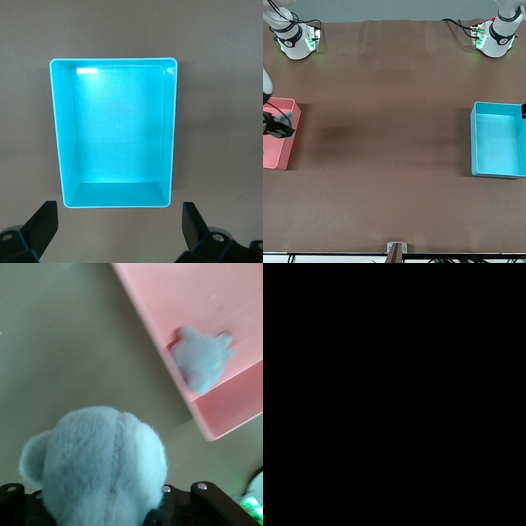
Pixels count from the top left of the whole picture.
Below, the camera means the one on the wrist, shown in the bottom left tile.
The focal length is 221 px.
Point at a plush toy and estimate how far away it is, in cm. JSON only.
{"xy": [104, 465], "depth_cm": 10.5}
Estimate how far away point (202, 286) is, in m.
0.327
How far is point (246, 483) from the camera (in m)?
0.566
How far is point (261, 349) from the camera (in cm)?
39.5
